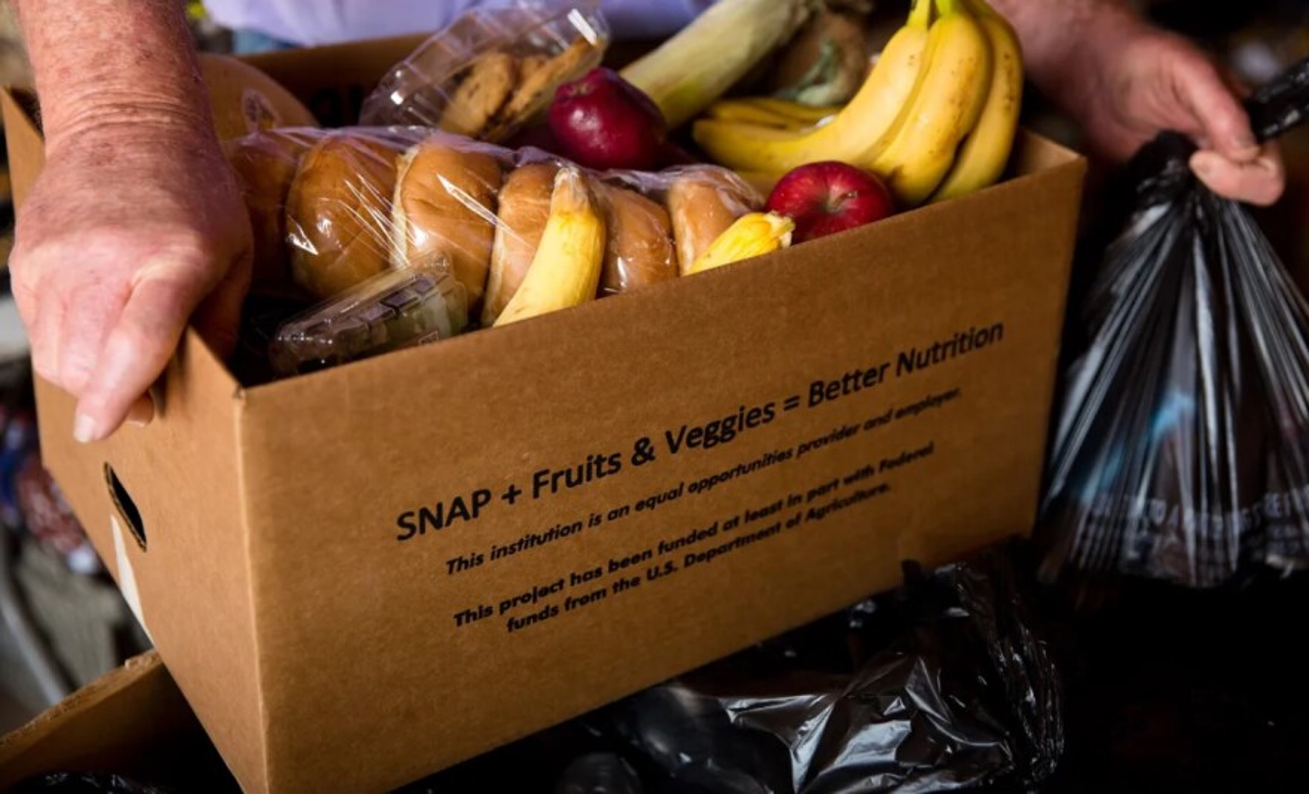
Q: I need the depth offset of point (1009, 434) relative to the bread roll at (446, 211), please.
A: 16.0 cm
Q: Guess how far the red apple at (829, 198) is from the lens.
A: 108.5 cm
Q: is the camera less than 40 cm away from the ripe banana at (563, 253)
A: no
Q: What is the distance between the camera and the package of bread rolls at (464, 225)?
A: 102.9 cm
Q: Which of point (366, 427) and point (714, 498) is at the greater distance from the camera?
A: point (714, 498)
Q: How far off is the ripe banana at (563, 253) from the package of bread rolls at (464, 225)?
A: 5.8 cm
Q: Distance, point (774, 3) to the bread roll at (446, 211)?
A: 37.2 cm
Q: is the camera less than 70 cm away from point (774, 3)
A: no
